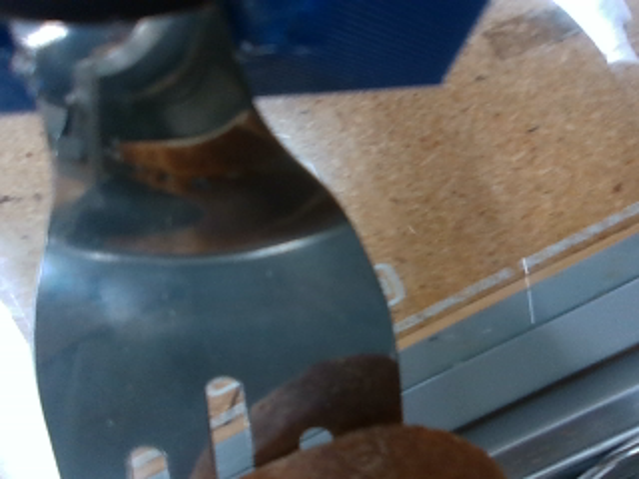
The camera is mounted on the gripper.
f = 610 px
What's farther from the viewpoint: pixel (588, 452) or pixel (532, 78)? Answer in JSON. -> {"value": "pixel (532, 78)"}
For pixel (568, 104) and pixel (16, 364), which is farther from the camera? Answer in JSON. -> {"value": "pixel (16, 364)"}
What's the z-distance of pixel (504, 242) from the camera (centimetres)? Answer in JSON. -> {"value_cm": 21.5}
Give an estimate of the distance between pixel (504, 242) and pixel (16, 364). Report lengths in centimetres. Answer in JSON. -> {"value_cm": 19.0}
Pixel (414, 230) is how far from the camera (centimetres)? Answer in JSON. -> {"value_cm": 21.7}
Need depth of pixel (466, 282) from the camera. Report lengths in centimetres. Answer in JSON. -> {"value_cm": 21.8}
